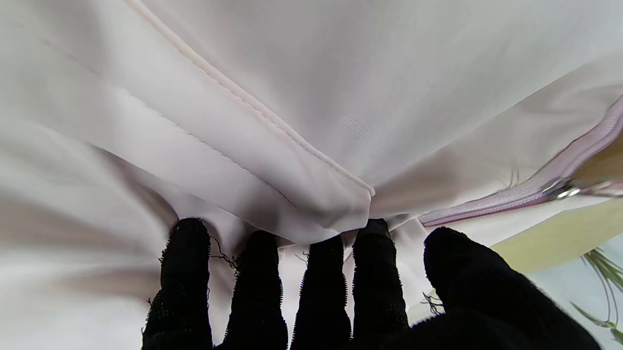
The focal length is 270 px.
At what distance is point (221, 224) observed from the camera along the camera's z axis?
11.0 cm

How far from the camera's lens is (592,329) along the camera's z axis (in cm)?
56.9

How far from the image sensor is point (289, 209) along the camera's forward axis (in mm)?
111

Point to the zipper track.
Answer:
[511, 200]

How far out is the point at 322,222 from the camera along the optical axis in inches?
4.49

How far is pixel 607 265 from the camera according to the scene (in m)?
0.686

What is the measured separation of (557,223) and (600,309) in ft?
1.496

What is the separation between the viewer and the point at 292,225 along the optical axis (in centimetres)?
11.3

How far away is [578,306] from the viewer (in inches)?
23.71

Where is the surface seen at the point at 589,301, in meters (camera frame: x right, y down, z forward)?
(0.673, 0.302, 0.618)

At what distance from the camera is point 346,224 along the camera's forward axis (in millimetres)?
117

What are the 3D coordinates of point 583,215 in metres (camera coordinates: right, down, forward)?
(0.433, 0.064, 0.408)
